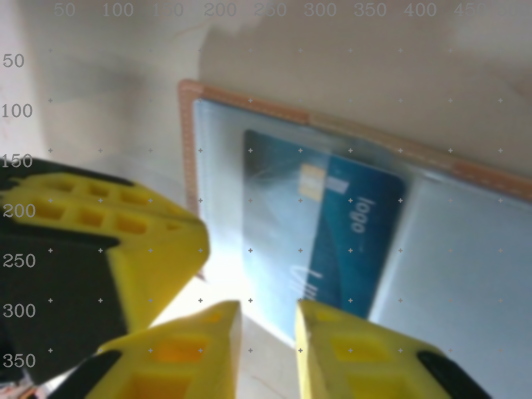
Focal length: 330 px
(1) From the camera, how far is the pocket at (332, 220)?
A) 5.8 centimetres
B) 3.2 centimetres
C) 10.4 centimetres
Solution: C
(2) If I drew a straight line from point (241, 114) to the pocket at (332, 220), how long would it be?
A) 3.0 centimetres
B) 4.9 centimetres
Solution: B
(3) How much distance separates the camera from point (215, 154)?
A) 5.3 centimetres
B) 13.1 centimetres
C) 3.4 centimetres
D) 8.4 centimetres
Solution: B
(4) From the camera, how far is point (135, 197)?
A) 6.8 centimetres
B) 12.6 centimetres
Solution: B
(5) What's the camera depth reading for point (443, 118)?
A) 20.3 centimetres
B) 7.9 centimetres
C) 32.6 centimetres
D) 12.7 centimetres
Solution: B
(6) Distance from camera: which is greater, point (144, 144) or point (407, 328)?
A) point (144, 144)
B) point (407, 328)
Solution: A
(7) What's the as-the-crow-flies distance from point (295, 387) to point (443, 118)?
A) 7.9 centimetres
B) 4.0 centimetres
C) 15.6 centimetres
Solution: C
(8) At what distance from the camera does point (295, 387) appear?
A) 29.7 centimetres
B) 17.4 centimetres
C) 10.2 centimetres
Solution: B
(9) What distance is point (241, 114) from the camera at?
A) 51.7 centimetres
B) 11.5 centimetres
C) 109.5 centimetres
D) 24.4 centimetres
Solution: B
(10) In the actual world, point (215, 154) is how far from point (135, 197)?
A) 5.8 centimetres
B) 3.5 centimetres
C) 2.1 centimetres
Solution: B
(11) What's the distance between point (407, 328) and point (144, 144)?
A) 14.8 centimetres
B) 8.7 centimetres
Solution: A
